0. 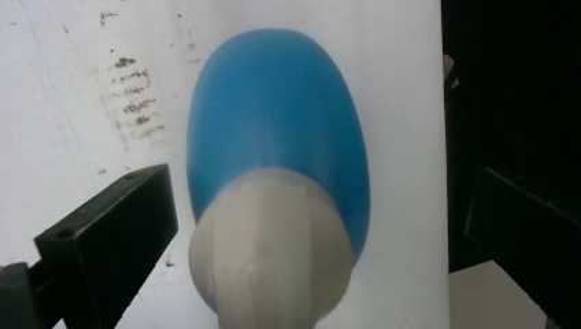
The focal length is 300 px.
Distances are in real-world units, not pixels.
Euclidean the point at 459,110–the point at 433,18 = 20.5 cm
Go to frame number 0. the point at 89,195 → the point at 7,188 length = 7.3 cm
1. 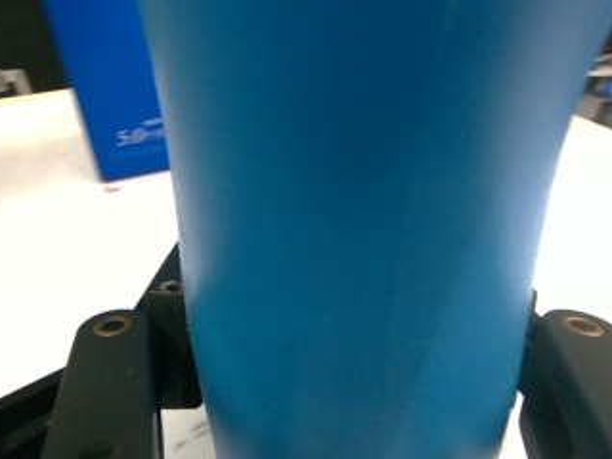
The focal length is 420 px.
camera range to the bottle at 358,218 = 4.3 cm
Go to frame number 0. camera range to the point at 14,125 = 24.4 cm
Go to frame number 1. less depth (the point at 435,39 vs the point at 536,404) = The point at 435,39
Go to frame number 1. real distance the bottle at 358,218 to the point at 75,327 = 18.3 cm
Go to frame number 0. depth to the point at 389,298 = 28.4 cm
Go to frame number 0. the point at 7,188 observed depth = 26.2 cm
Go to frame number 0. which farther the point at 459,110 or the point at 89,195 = The point at 459,110
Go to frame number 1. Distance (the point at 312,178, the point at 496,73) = 1.9 cm
